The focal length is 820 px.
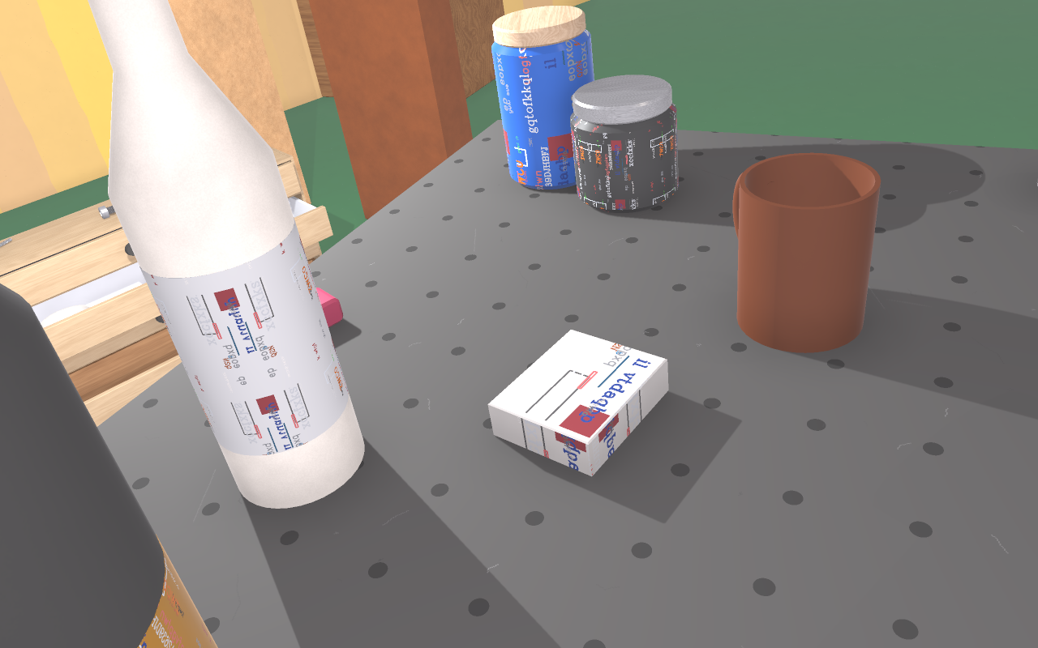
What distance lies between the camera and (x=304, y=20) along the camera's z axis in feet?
11.148

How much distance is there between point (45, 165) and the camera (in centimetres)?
295.6

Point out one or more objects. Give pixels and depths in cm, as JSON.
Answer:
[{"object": "mug", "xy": [804, 249], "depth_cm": 47.0}, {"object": "jar", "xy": [541, 90], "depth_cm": 70.2}]

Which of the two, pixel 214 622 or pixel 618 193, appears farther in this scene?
pixel 618 193

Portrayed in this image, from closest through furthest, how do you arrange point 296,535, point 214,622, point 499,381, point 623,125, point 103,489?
1. point 103,489
2. point 214,622
3. point 296,535
4. point 499,381
5. point 623,125

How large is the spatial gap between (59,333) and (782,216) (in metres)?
1.443

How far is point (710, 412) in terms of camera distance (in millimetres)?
475

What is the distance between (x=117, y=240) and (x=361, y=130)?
837 mm

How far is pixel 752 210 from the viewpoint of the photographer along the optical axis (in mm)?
480

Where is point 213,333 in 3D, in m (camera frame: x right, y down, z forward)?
(-0.145, 0.004, 0.390)

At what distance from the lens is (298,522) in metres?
0.445

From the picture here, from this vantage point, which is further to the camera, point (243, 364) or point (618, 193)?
point (618, 193)

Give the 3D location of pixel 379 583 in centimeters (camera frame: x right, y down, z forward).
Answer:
(-6.8, 12.8, 40.3)

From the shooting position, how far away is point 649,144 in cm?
66.2

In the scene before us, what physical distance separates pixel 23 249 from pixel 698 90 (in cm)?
229.0

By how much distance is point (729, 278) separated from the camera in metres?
0.592

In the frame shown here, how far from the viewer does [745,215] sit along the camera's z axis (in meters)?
0.490

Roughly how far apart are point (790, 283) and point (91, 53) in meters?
3.120
